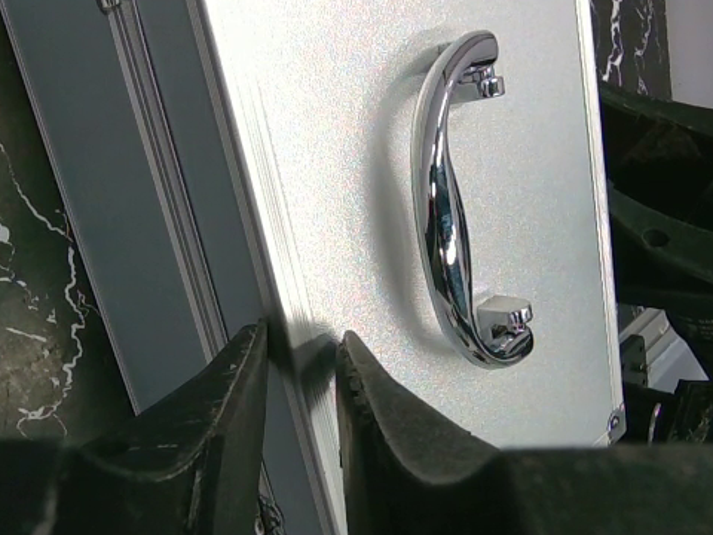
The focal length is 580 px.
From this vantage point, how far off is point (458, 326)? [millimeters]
157 mm

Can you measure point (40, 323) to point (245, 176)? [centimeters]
17.0 cm

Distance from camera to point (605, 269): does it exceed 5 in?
Yes

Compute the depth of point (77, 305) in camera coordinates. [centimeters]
25.3 cm

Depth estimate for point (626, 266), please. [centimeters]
26.2 cm

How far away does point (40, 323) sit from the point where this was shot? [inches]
9.6 in

